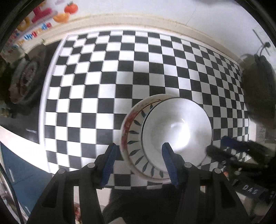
How far is the spot at (134, 90) from me, looking through this camera? 259 mm.
depth from camera for the spot at (181, 62) 281 mm.
Give the depth of the black-and-white checkered cloth located at (120, 77) relative to the camera. 258 mm.
For the log: distance between the spot at (118, 85) and the black-and-white checkered cloth located at (120, 77)? 23 mm.
What's the z-distance of the spot at (118, 85) from the camera? 256 mm.
distance from camera to the spot at (112, 187)? 229 mm.
What's the range from the camera to the spot at (115, 75)? 258 mm.
Q: distance between the spot at (115, 75) and the spot at (134, 90)? 63 mm.
